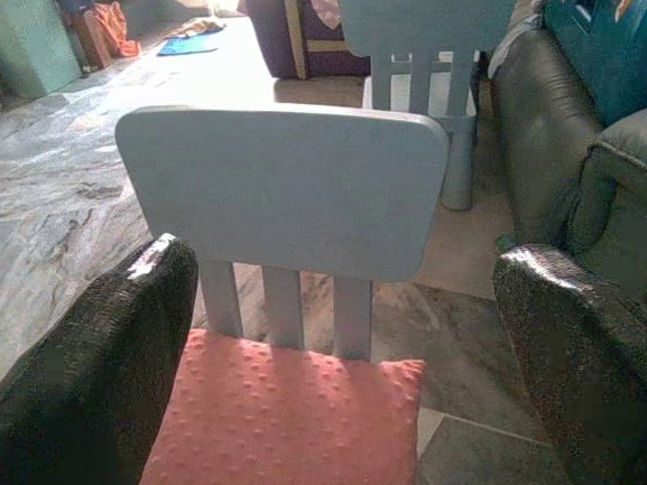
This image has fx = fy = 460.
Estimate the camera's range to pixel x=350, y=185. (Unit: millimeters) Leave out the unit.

479

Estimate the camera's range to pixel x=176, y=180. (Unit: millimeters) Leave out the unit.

531

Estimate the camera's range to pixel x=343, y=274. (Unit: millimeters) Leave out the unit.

541

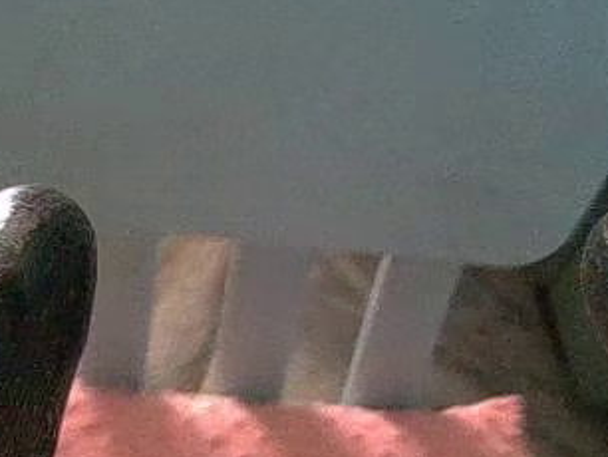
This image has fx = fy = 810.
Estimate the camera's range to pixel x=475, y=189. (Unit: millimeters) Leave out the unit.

458

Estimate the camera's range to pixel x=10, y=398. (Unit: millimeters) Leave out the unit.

75

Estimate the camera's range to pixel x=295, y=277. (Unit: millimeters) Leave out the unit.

499

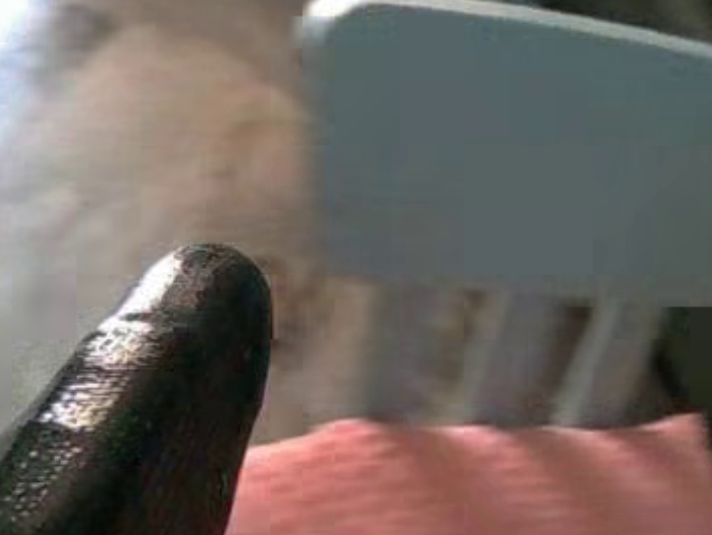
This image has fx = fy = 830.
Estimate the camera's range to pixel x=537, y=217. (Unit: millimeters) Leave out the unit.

532

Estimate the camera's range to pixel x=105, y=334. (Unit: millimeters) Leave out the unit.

80

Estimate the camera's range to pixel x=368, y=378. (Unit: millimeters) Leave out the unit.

605

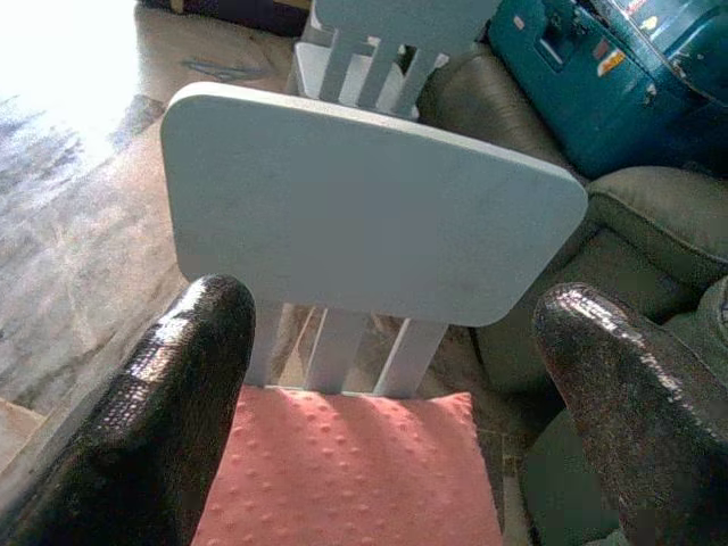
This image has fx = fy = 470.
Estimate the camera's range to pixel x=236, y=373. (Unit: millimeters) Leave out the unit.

89

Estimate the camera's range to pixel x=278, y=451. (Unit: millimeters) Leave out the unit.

450

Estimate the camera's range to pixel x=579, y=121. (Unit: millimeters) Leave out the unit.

821

